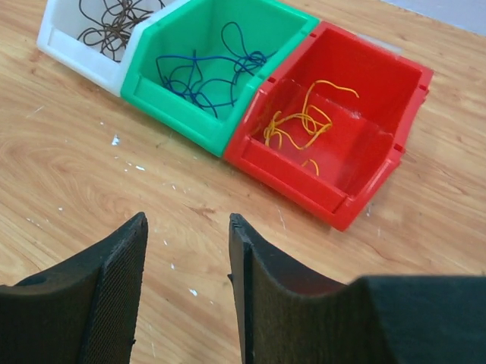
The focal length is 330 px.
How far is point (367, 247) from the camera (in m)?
0.285
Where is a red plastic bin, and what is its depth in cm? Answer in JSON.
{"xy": [355, 152], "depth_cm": 34.2}
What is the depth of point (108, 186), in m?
0.297
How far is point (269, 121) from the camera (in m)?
0.328
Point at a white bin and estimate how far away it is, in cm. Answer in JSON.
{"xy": [64, 22], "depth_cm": 34.9}
